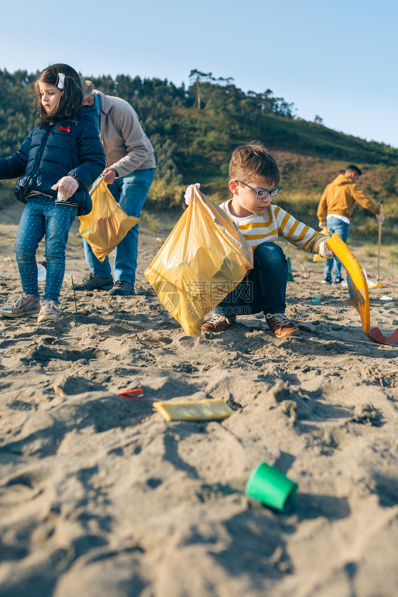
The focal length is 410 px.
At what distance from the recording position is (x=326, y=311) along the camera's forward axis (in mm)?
3035

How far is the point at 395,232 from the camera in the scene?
953 centimetres

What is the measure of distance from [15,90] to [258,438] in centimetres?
1612

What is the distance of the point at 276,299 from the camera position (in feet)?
7.61

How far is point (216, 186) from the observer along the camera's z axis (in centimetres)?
1216

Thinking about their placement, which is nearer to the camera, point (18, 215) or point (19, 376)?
point (19, 376)

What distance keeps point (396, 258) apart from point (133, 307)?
596cm

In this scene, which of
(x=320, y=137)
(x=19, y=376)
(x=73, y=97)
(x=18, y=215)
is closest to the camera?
(x=19, y=376)

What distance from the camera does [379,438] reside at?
1.21m

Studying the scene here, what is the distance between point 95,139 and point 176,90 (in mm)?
19912

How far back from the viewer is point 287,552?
0.81m

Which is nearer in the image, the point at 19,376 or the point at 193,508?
the point at 193,508

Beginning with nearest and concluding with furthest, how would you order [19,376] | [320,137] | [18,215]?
[19,376], [18,215], [320,137]

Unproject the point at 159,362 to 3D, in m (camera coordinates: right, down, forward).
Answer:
(-0.17, 0.28, 1.80)

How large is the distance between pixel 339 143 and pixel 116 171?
20.1 meters

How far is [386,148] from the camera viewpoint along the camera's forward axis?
21.3 meters

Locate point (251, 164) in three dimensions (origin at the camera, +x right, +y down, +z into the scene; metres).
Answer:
(0.28, -0.72, 2.19)

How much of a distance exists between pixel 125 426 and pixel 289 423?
1.67ft

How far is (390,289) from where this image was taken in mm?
4363

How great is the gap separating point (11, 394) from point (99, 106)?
7.64ft

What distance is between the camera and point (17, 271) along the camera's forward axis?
411cm

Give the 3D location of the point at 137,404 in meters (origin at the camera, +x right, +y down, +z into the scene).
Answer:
(-0.21, 0.36, 1.38)

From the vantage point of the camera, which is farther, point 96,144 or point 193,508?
point 96,144
